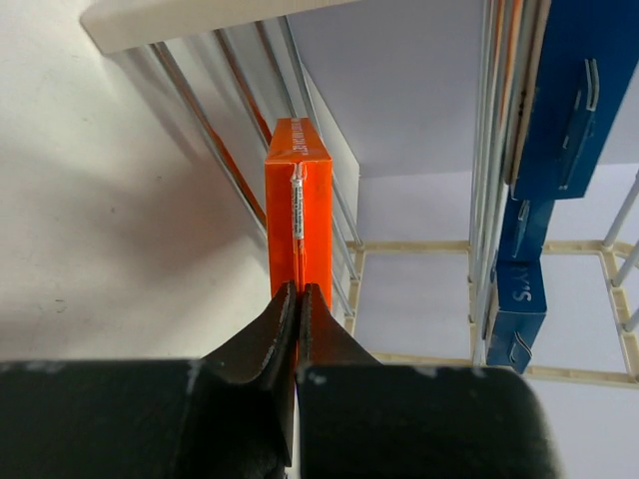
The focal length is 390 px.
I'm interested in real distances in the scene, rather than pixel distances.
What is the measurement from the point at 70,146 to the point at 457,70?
42.4 cm

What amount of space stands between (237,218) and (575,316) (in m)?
0.57

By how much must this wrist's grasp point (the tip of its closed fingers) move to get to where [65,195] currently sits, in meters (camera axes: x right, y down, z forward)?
(-0.107, -0.039, 0.023)

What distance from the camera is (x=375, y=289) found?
719 mm

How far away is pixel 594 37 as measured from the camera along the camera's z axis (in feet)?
0.45

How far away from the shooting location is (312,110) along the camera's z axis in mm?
414

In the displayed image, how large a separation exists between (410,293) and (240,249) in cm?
45.2

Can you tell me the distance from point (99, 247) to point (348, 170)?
503mm

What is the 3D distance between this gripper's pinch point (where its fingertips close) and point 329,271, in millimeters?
12

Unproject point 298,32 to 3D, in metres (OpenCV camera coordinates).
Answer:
(-0.021, -0.224, 0.413)

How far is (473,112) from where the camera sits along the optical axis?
0.53 m

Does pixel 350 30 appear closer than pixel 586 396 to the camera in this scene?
Yes

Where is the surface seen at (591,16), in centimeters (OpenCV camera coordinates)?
(9.3, -7.8, 13.2)

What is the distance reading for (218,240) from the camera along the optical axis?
287 millimetres

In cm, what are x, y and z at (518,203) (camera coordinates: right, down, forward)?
(12.4, -2.5, 23.9)

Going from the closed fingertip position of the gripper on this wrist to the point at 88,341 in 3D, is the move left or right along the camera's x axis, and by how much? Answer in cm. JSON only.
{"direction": "left", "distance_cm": 10.3}

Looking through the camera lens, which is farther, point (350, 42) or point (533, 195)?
point (350, 42)

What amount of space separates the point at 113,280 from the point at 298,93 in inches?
11.18

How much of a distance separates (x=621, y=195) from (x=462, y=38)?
1.382 feet

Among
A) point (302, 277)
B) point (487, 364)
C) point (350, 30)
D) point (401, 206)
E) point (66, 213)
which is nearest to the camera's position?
point (302, 277)

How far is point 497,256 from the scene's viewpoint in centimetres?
27.3

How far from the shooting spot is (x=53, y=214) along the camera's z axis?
16.7 centimetres

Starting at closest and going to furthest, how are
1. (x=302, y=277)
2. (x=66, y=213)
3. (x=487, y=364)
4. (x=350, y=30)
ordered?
(x=302, y=277)
(x=66, y=213)
(x=487, y=364)
(x=350, y=30)

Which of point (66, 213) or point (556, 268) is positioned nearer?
point (66, 213)

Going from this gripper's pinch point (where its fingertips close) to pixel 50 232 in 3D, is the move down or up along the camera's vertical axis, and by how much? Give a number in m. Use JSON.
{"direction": "up", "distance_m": 0.022}

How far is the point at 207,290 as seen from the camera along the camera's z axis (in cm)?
27.3

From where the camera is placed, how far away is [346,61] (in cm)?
45.4
